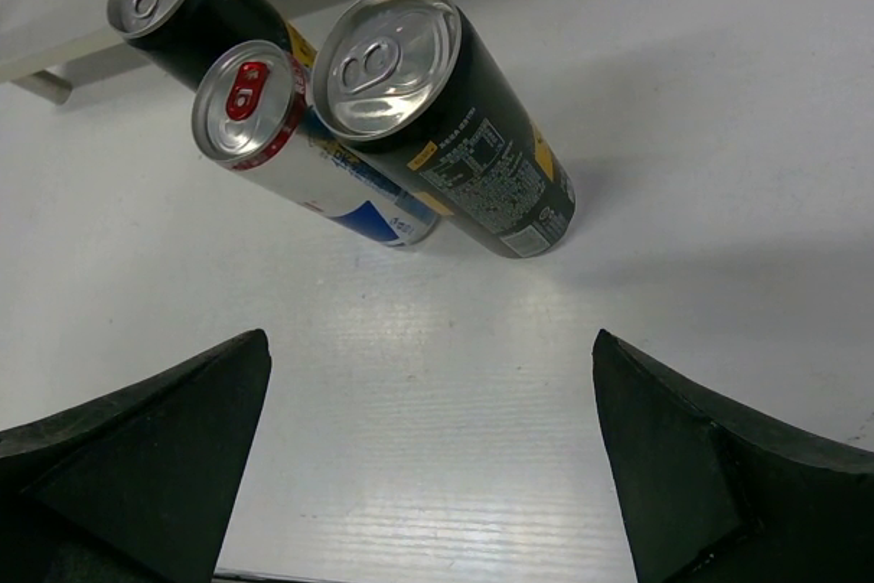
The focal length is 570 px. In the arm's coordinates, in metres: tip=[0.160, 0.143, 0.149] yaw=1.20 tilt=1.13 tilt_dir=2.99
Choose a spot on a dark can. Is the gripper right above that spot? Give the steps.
Dark can: at (410, 90)
Spot straight below the gripper: (565, 371)
Error right in the picture ≈ -0.009 m
Error up in the picture ≈ 0.078 m
Picture right, in the arm's axes = (cos(yaw), sin(yaw)) = (cos(1.20), sin(1.20)) = (0.362, 0.932)
Picture up, in the arm's axes = (-sin(yaw), cos(yaw)) = (-0.932, 0.362)
Move = error right · picture right + error up · picture up = -0.009 · (0.362, 0.932) + 0.078 · (-0.932, 0.362) = (-0.076, 0.020) m
Goal = tip + move = (0.160, 0.143) + (-0.076, 0.020) = (0.084, 0.163) m
Distance to move = √((-0.076)² + 0.020²) = 0.079 m
Lined up (within 0.02 m)? 0.079 ≥ 0.02, so no
